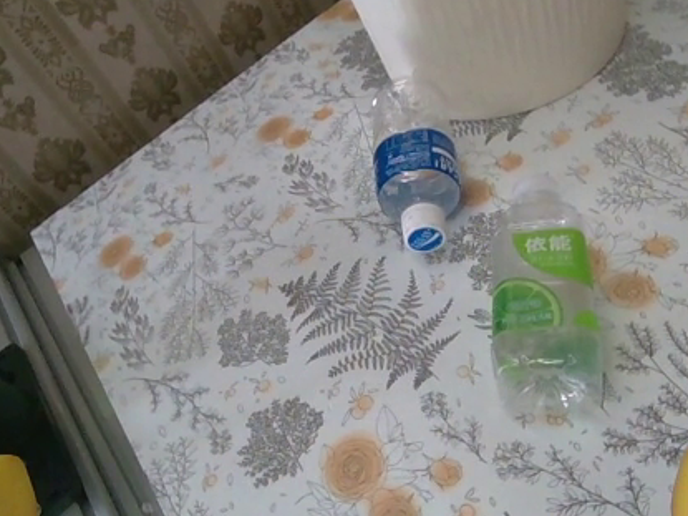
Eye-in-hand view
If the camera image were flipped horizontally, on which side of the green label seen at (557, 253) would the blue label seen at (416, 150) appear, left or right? Right
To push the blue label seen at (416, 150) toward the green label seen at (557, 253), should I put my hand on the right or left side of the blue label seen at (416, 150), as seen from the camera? Left
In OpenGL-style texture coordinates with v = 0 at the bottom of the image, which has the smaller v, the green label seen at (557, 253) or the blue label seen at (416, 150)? The green label
